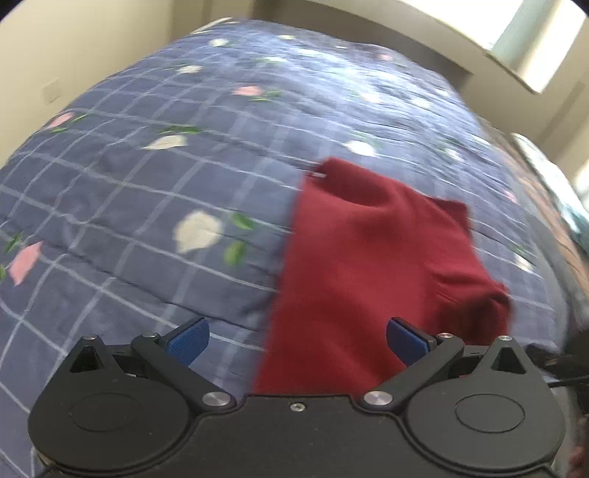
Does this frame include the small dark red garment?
Yep.
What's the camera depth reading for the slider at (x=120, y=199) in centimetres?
I don't see any slider in this image.
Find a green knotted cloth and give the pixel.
I don't see a green knotted cloth.
